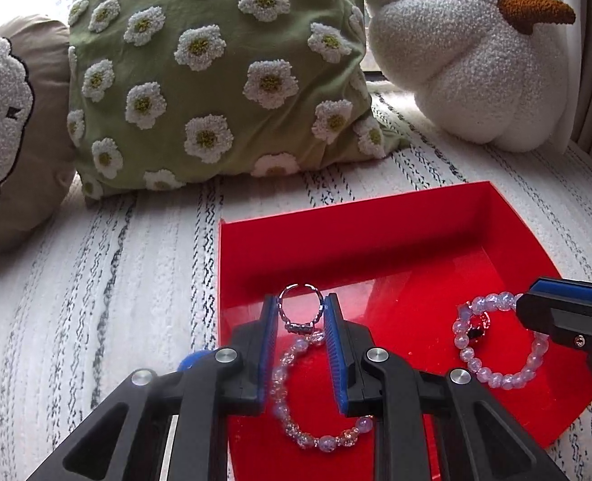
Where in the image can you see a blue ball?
(191, 360)

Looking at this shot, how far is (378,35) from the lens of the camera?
0.865 ft

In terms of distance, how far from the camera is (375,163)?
0.28m

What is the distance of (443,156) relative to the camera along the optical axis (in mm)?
289

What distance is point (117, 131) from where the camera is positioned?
0.22 meters

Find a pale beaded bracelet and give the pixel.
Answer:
(319, 430)

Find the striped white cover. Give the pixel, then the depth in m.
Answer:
(71, 294), 0.202 m

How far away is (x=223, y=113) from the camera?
221 millimetres

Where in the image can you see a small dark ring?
[477,328]

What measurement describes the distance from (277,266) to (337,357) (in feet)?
0.38

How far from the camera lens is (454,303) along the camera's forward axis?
6.78 inches

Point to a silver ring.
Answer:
(300, 305)

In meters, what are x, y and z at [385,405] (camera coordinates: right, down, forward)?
(0.024, 0.044, 0.061)

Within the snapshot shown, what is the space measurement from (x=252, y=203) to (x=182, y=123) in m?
0.10

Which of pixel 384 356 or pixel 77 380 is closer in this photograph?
pixel 384 356

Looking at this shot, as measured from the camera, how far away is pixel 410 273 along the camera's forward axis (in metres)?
0.19

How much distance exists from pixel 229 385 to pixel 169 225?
21.3cm

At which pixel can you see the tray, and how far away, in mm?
(387, 231), 188 mm

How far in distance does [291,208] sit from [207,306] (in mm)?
113

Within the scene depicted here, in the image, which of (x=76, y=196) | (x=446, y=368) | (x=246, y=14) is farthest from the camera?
(x=76, y=196)

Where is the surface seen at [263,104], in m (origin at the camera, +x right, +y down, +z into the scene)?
(-0.028, -0.118, 0.221)

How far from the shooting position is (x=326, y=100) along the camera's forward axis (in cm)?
22.7

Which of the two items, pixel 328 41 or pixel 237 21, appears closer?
pixel 237 21
